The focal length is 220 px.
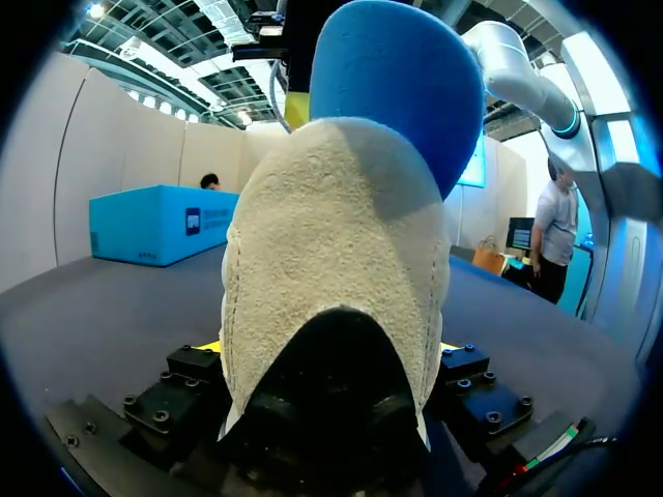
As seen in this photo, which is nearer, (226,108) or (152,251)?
(152,251)

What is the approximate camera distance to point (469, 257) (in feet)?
4.12

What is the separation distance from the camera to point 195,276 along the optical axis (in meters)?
0.28

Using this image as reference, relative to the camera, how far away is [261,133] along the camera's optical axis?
2316mm

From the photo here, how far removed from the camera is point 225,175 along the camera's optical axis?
2.26 metres

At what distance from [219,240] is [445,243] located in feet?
1.81

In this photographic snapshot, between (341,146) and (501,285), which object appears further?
(501,285)

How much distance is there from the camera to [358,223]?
0.216 ft

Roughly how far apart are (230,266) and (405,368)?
0.07m

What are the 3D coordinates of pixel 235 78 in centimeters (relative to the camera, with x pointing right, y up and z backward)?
(-208.0, 386.7, -334.1)

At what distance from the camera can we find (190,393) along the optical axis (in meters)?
0.06

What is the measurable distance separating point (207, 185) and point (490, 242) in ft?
9.12

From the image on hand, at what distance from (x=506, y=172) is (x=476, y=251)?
1454 millimetres

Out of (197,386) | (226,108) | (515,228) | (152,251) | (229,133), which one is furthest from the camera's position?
(226,108)

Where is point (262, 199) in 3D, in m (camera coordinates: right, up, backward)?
(-0.022, 0.018, -0.068)

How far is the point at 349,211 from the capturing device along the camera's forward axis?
0.07m

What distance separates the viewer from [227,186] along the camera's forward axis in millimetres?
2310

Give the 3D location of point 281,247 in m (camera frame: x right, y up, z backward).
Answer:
(-0.015, 0.002, -0.065)

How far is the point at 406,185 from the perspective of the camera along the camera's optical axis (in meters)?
0.07

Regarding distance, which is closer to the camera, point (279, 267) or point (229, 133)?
point (279, 267)

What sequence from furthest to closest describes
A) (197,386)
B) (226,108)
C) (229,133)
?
1. (226,108)
2. (229,133)
3. (197,386)

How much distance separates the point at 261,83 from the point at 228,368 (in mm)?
4877

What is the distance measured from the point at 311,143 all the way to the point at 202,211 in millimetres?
449
